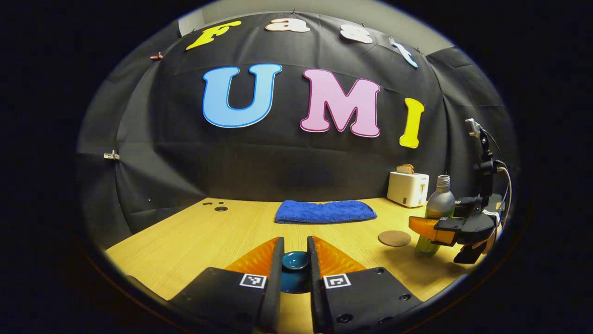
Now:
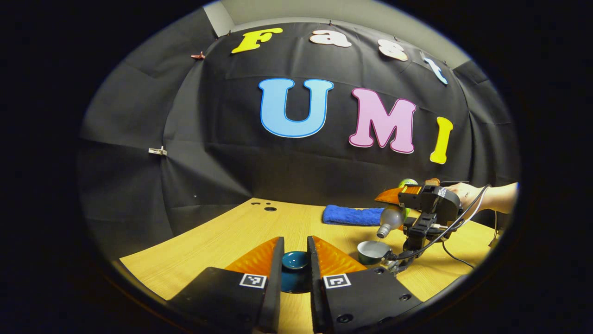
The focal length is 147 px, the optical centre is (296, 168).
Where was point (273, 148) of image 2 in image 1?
[218, 141]
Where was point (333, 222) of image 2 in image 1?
[286, 221]
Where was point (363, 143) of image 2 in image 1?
[318, 127]
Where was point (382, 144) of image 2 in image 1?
[341, 128]
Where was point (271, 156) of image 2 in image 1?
[216, 150]
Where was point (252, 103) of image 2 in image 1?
[196, 95]
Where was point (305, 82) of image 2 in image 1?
[251, 68]
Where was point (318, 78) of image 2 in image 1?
[265, 62]
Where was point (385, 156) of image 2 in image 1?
[346, 141]
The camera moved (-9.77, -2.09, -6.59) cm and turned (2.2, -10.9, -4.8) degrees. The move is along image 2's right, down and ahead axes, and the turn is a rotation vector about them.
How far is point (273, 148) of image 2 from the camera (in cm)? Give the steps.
In image 1: (218, 141)
Lens distortion: too large to triangulate
Depth by eye ≈ 63.8 cm
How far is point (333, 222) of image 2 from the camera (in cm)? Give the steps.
In image 1: (286, 221)
Lens distortion: too large to triangulate
Depth by eye ≈ 49.6 cm
